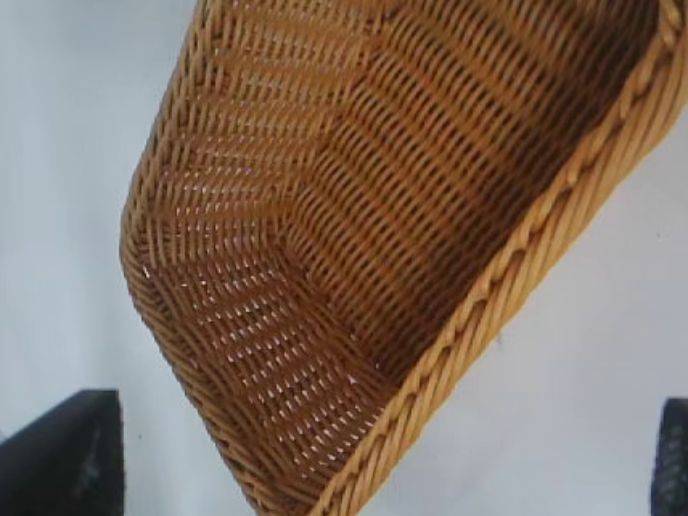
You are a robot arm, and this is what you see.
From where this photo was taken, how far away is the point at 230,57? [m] About 0.344 m from the camera.
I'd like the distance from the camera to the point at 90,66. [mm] Roughly 549 mm from the viewpoint.
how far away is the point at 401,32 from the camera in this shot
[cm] I'd estimate 35.7 cm.
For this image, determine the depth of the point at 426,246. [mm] Somewhere near 359 mm.
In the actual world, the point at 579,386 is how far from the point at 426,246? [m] About 0.089 m apart.
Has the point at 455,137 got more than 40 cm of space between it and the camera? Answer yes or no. No
